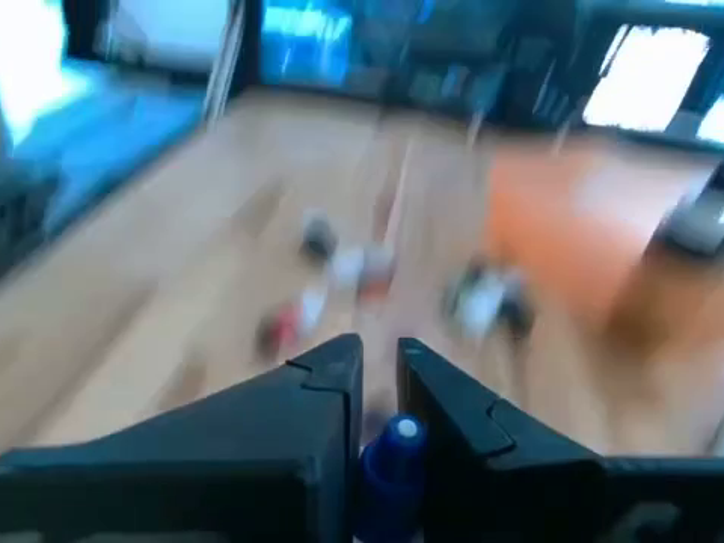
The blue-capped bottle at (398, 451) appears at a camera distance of 7.5 centimeters.
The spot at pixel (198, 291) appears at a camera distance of 31.6 centimeters.
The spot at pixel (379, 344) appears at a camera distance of 29.5 centimeters.
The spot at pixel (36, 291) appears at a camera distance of 29.7 centimeters.
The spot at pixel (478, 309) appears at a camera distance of 31.0 centimeters.
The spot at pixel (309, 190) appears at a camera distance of 45.5 centimeters.
